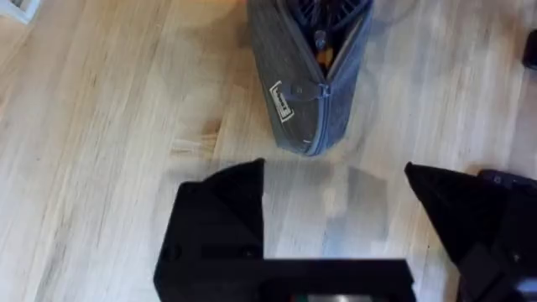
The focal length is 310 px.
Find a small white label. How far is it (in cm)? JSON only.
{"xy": [286, 112], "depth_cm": 29.6}
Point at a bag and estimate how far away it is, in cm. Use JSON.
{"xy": [308, 93], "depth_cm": 25.9}
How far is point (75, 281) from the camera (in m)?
0.319
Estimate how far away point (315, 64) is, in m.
0.252
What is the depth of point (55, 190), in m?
0.329
